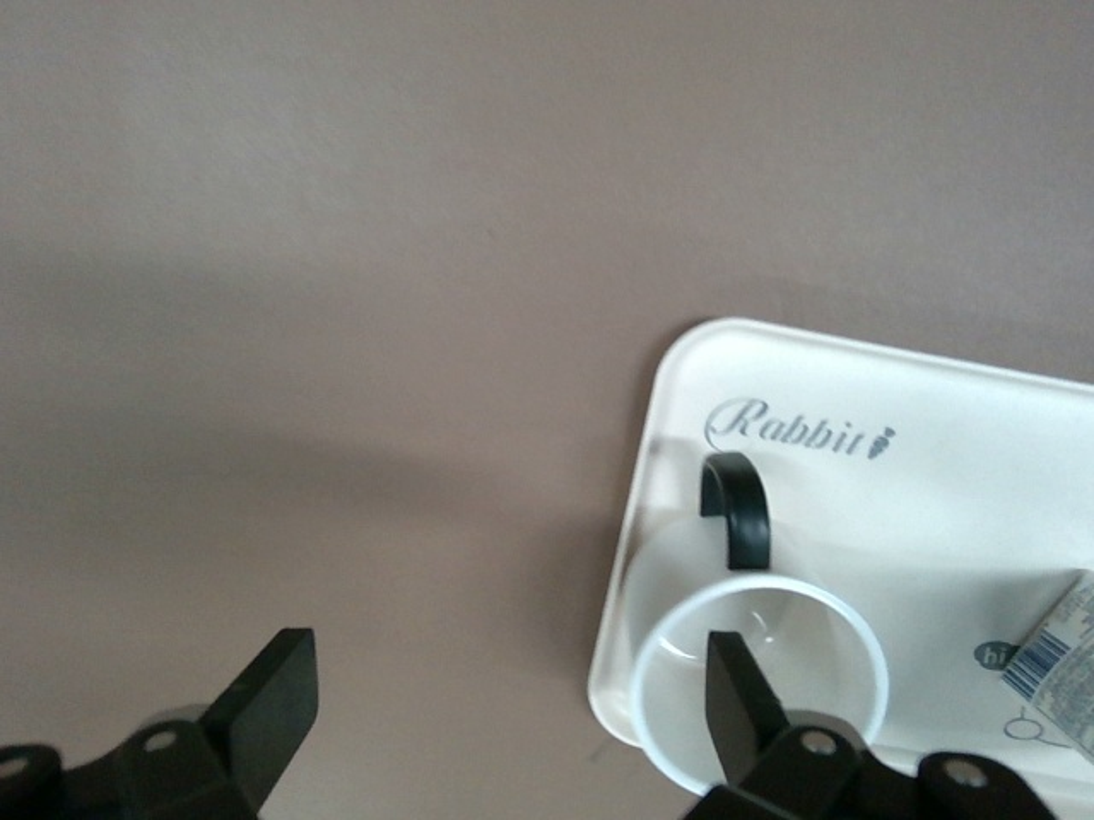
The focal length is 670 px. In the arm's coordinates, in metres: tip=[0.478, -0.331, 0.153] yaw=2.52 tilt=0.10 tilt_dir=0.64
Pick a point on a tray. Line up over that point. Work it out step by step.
Tray: pixel (929, 479)
Where the gripper would land: (541, 485)
Offset right in the picture ≈ 0.182 m
Offset up in the picture ≈ 0.001 m
Picture right, in the arm's axes = (cos(yaw), sin(yaw)) = (cos(2.52), sin(2.52)) = (-0.813, 0.582)
Picture up, in the arm's axes = (-sin(yaw), cos(yaw)) = (-0.582, -0.813)
Move = offset right * picture right + offset up * picture up = 0.182 * (-0.813, 0.582) + 0.001 * (-0.582, -0.813) = (-0.149, 0.105) m
Target = tip + move = (0.478, -0.331) + (-0.149, 0.105) = (0.329, -0.226) m
Distance to move = sqrt((-0.149)^2 + 0.105^2) = 0.182 m
Lined up already (within 0.02 m)? 0.182 >= 0.02, so no
